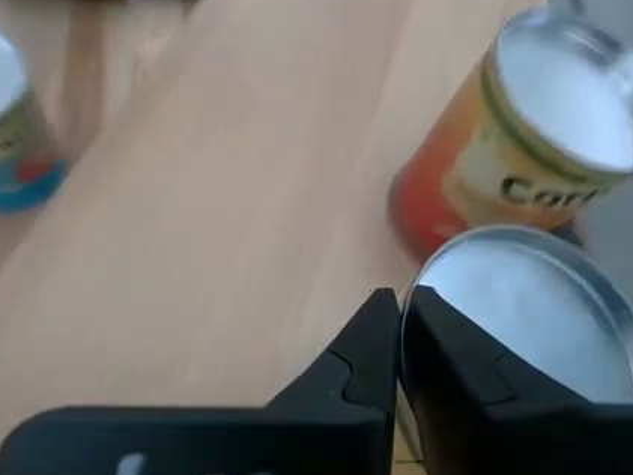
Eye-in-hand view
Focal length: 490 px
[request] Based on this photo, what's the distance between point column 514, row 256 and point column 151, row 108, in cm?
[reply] 18 cm
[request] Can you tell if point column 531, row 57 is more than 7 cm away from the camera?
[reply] Yep
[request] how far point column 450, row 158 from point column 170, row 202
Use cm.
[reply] 12 cm
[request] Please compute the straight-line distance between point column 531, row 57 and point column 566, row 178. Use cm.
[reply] 4 cm
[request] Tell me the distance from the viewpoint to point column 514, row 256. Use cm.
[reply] 12 cm
